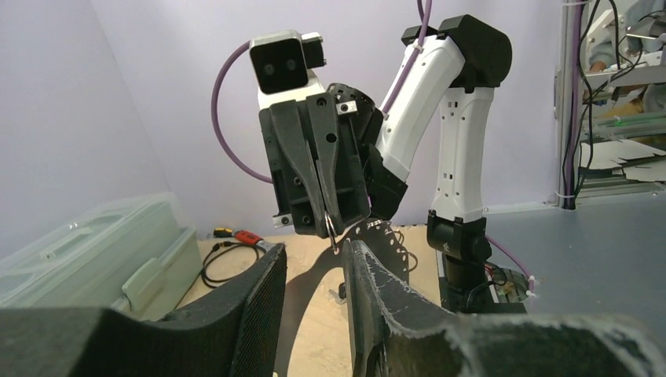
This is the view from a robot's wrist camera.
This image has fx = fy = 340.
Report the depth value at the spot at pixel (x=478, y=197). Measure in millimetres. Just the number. 495
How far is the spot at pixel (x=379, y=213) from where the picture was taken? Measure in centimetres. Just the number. 36.4
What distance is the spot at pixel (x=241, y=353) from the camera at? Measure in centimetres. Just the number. 7.0
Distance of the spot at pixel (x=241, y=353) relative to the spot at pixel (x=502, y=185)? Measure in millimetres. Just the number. 837
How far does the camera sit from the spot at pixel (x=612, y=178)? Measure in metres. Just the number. 0.828
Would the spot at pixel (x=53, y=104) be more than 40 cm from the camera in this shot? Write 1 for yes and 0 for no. 1
